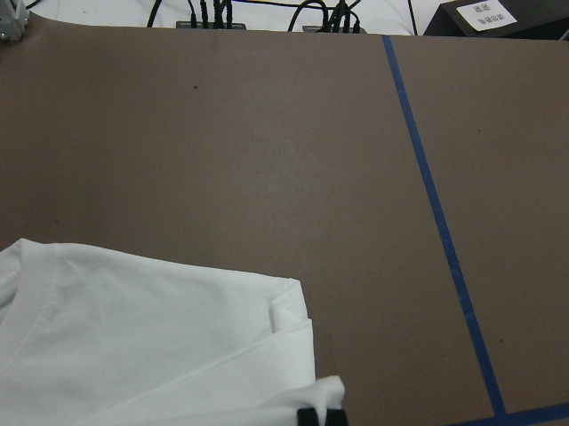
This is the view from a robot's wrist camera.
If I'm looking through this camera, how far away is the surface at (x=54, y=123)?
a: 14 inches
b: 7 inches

a: 14 inches

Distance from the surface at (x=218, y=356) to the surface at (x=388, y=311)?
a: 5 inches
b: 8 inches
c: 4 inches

a: 5 inches

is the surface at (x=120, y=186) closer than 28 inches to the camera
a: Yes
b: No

a: Yes

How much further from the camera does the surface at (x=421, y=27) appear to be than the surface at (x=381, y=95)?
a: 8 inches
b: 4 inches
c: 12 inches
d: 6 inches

a: 8 inches

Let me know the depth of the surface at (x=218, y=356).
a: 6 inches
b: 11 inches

b: 11 inches

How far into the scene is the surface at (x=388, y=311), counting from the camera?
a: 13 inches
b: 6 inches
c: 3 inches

a: 13 inches

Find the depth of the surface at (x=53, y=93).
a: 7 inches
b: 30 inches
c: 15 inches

c: 15 inches

